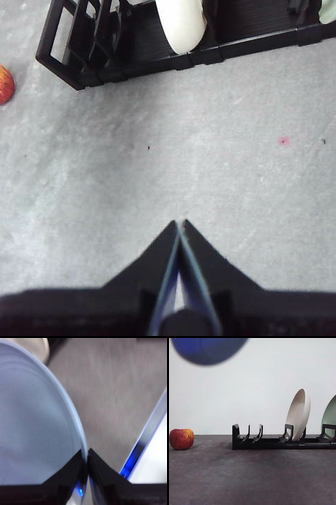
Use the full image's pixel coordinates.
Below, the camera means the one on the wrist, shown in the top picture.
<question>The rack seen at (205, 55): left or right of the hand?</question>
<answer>Right</answer>
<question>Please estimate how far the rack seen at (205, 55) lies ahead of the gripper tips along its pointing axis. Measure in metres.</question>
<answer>Around 0.289 m</answer>
